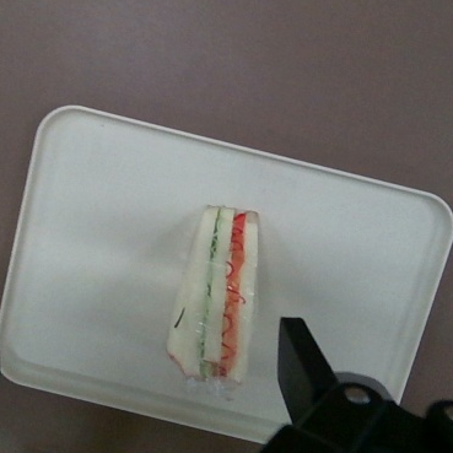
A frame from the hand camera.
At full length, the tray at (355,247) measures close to 15.1 inches.
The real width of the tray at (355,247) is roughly 10.5 inches.
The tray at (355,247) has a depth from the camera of 16.9 inches.
